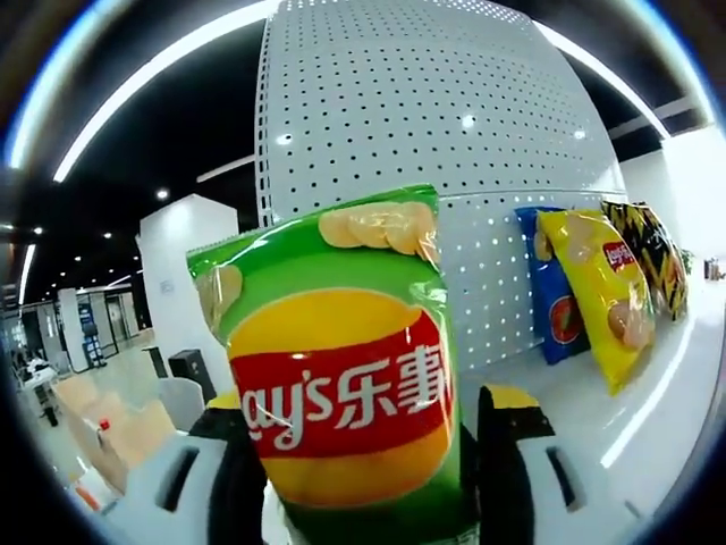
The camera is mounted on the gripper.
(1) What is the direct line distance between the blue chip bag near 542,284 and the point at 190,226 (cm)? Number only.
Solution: 284.7
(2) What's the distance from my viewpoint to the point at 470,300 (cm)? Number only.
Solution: 26.1
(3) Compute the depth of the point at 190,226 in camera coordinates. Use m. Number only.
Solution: 2.000
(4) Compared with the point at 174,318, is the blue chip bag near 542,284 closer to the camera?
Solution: yes
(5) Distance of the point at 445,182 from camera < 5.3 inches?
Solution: no
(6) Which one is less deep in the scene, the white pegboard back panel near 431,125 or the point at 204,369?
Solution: white pegboard back panel near 431,125
